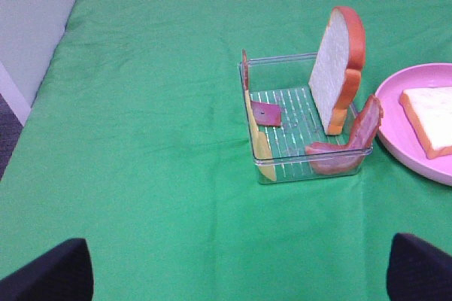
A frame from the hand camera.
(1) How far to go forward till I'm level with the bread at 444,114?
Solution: The remaining forward travel before the fingers are even with the bread at 444,114 is 35.3 centimeters.
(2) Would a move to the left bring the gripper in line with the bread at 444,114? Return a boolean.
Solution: false
